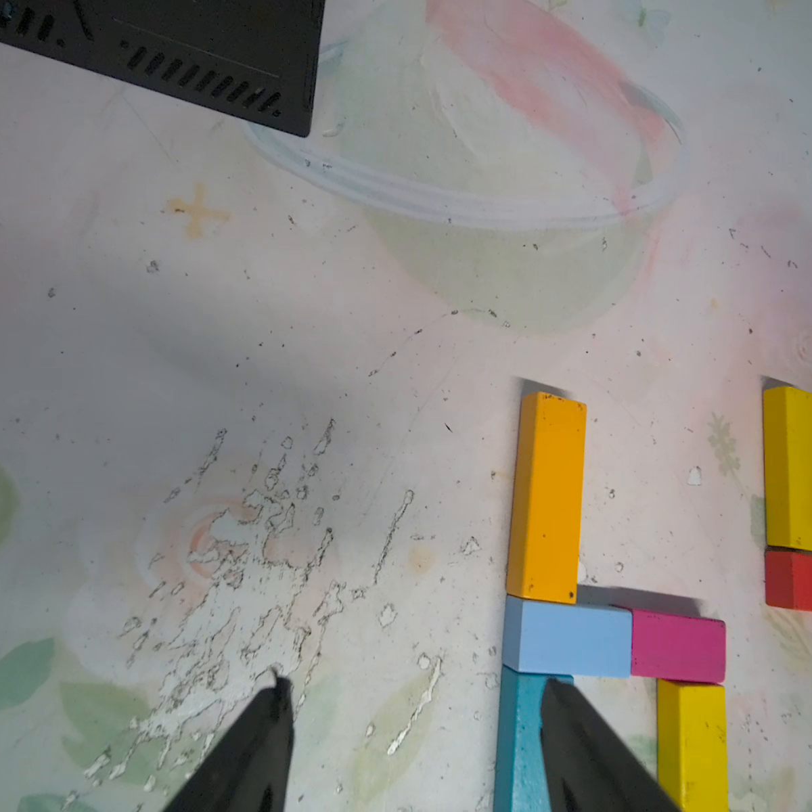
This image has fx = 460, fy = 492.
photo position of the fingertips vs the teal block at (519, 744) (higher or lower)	higher
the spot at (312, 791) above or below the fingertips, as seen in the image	below
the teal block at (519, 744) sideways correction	4.2 cm right
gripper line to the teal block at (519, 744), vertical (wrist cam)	11.3 cm down
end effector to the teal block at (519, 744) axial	5.2 cm
